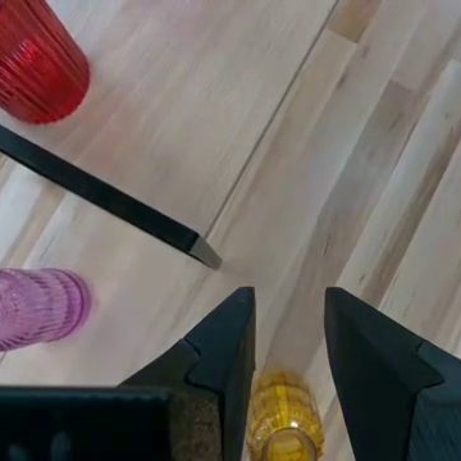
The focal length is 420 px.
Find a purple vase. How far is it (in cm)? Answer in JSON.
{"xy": [19, 307], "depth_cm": 29.3}
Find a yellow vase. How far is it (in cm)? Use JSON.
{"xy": [284, 430], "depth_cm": 27.4}
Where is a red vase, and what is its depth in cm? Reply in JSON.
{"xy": [0, 42], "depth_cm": 18.5}
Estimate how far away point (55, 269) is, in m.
0.375
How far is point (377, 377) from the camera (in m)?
0.073
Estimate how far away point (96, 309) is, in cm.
38.4
